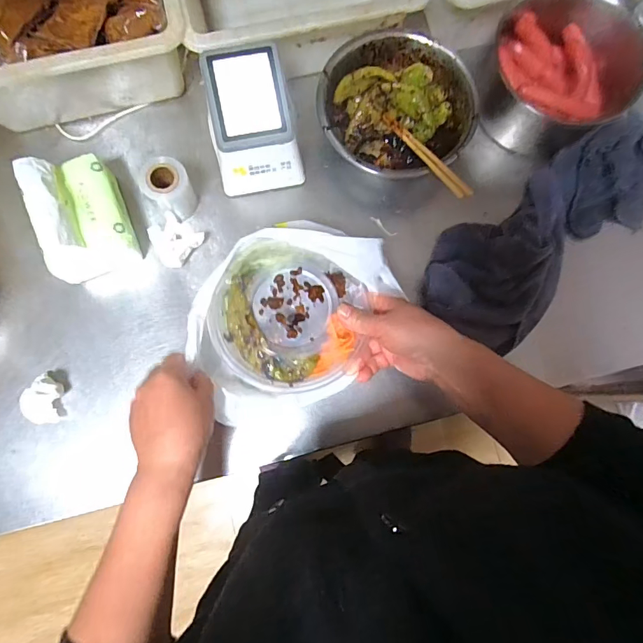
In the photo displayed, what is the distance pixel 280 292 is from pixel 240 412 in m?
0.819

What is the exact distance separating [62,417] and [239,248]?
0.924ft

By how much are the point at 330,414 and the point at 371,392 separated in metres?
0.057

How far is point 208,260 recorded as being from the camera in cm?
52.0

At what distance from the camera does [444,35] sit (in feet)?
1.829

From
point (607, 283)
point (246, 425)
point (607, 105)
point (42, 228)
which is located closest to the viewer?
point (42, 228)

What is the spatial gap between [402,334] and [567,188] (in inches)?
12.12

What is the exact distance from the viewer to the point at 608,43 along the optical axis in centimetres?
48.7

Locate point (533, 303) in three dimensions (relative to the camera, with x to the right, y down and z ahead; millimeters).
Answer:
(248, -21, 500)

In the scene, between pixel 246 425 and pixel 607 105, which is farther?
pixel 246 425

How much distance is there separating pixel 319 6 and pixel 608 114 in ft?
1.278

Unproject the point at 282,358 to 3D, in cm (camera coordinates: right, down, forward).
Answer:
(-3.9, 3.8, 43.5)

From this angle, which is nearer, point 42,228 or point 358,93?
point 42,228

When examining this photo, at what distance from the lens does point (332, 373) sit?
430mm

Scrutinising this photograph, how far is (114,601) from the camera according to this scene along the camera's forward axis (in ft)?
0.969

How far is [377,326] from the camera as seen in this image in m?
0.414

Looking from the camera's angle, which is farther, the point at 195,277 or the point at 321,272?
the point at 195,277

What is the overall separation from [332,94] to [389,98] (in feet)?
0.247

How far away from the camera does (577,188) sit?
0.521m

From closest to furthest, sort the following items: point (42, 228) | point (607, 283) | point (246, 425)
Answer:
point (42, 228) → point (607, 283) → point (246, 425)

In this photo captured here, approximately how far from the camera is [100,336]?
0.503 m

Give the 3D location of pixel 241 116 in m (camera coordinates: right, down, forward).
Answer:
(-0.105, -0.269, 0.559)

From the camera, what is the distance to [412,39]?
50.8cm
